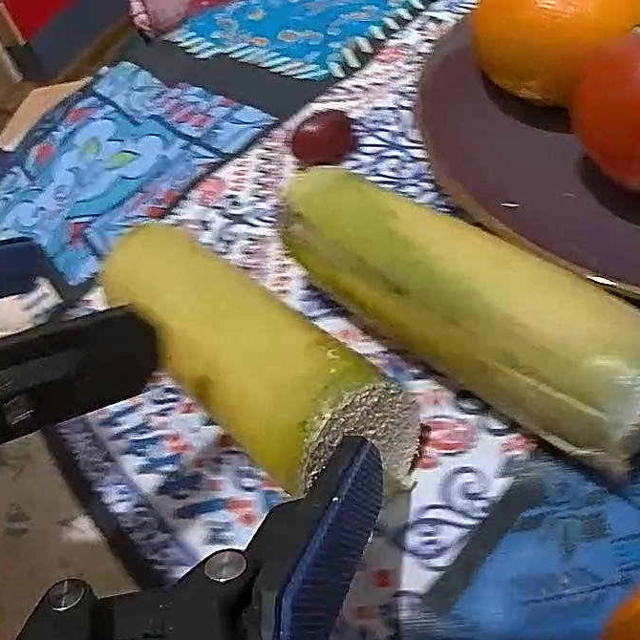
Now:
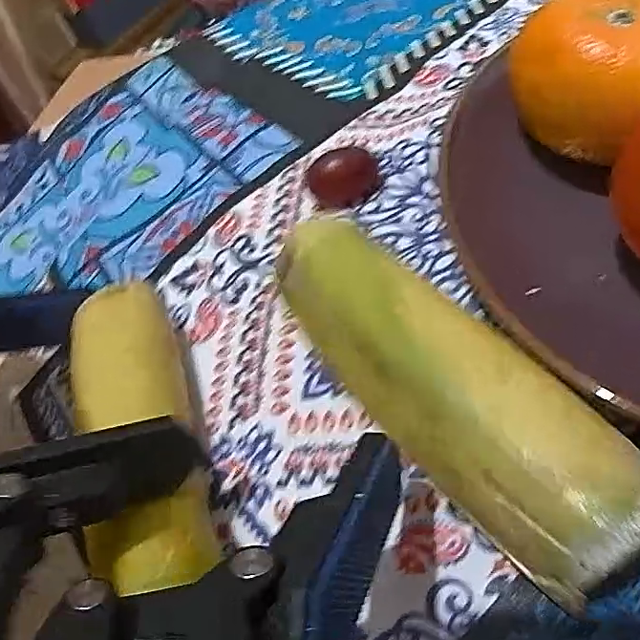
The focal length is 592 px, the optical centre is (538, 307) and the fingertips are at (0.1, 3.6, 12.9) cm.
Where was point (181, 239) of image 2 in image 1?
[167, 205]
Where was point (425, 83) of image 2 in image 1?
[388, 60]
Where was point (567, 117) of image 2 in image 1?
[528, 59]
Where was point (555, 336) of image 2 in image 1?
[537, 237]
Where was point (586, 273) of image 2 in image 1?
[555, 192]
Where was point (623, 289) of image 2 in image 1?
[590, 203]
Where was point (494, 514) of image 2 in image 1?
[519, 392]
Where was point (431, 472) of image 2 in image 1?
[449, 369]
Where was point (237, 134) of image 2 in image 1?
[212, 116]
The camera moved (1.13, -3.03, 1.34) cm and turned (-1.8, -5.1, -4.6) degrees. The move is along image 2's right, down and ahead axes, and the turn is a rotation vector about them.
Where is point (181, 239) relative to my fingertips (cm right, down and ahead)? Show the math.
In image 1: (167, 205)
Lens distortion: too large to triangulate
Depth by eye ≈ 19.2 cm
Right of the camera ≈ -13.4 cm
Down from the camera ≈ -2.6 cm
From the fingertips = (right, down, depth) − fingertips = (-13.4, -2.6, 19.2) − (0.1, 3.6, 12.9) = (-13.5, -6.2, 6.3) cm
Would closing now pinch that exact spot? no
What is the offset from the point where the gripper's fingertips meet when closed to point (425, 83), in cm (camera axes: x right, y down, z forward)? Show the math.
In image 1: (388, 60)
Lens distortion: too large to triangulate
Depth by eye ≈ 23.7 cm
Right of the camera ≈ -4.8 cm
Down from the camera ≈ -9.6 cm
From the fingertips = (right, down, depth) − fingertips = (-4.8, -9.6, 23.7) − (0.1, 3.6, 12.9) = (-4.9, -13.2, 10.8) cm
Would closing now pinch that exact spot? no
